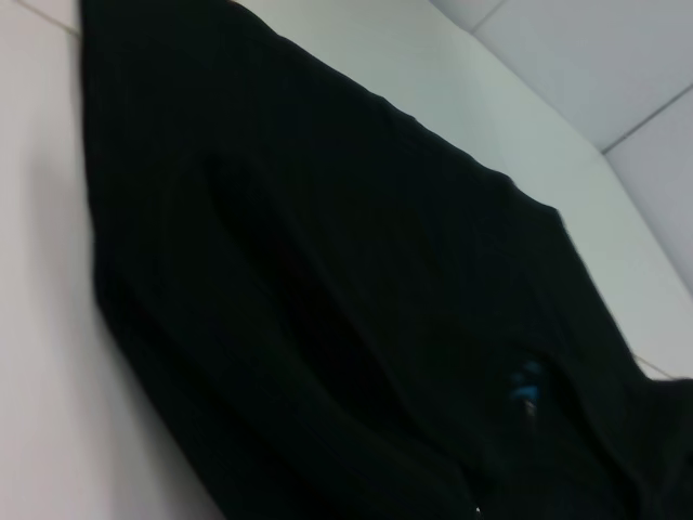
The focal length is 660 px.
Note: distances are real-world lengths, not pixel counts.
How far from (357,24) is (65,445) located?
521 millimetres

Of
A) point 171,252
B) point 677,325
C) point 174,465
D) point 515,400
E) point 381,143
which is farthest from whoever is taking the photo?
point 677,325

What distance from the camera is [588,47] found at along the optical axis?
1.030 metres

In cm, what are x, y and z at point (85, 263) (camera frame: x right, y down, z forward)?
(-8.6, 0.0, 22.5)

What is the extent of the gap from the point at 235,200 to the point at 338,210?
86mm

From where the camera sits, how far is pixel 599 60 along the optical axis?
41.34 inches

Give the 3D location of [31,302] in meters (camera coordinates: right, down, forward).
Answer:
(-0.093, 0.012, 0.202)

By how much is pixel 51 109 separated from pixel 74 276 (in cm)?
7.9

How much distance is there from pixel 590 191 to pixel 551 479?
65.0 centimetres

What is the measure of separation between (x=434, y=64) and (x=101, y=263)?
1.899 ft

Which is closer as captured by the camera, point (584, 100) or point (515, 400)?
point (515, 400)

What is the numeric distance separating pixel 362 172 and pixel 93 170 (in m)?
0.195

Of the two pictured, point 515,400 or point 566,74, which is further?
point 566,74

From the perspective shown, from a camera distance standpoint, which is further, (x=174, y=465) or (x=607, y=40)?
(x=607, y=40)

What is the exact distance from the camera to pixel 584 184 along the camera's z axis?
0.926 meters

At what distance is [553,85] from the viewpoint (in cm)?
107.5

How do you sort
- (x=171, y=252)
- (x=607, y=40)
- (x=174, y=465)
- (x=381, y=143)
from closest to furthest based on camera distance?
1. (x=174, y=465)
2. (x=171, y=252)
3. (x=381, y=143)
4. (x=607, y=40)

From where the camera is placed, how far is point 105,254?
9.19 inches

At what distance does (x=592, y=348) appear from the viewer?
53.4 centimetres

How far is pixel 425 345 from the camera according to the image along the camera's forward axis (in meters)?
0.354

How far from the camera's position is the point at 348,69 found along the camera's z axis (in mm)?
525

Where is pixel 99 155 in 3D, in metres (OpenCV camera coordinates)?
(-0.094, -0.043, 0.261)

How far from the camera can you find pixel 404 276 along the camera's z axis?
14.93 inches
